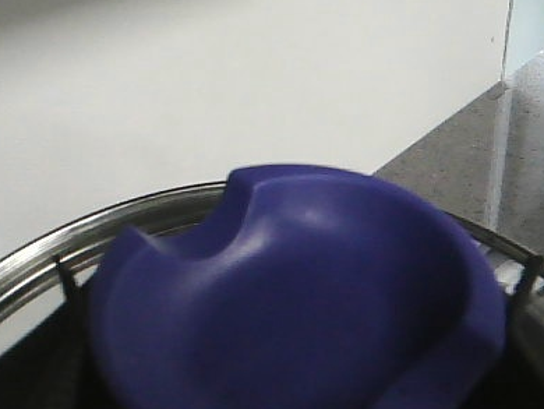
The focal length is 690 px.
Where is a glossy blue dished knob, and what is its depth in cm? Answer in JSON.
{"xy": [295, 337], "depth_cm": 9.6}
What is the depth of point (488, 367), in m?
0.084
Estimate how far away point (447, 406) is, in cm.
7.9
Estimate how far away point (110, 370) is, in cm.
8.2
